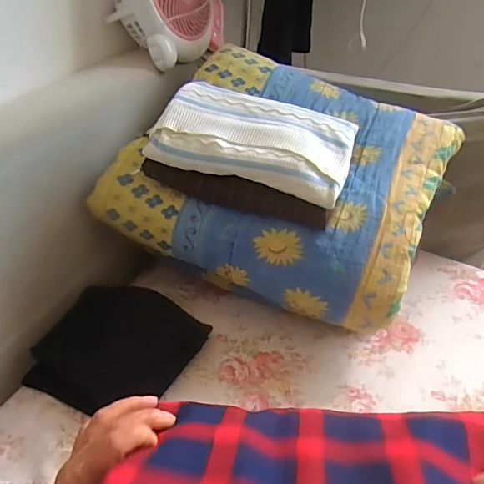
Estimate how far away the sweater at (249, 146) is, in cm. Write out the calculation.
Edge pixels: (157, 119), (348, 172)
Real size ≈ 30.0 cm
Size in the image = √((348 − 157)² + (172 − 119)²) = 198 px
Focal length ≈ 470 px
Distance = focal length × real size ÷ size in the image = 470 × 30.0 ÷ 198 = 71.2 cm
